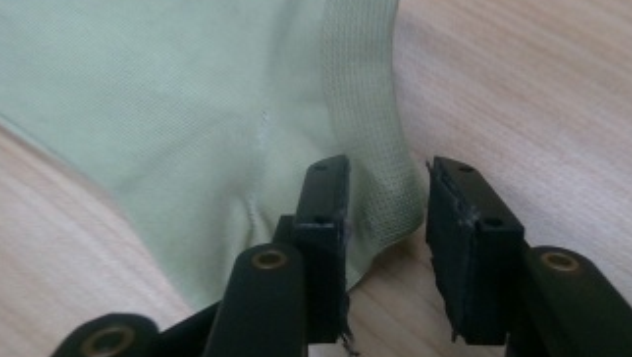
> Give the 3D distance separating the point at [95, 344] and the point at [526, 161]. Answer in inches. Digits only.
4.4
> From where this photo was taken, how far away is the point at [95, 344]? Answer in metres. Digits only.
0.059
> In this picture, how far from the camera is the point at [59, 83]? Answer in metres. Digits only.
0.138
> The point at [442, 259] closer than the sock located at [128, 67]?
yes
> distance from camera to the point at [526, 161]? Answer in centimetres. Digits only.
12.0
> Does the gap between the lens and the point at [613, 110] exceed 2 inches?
yes
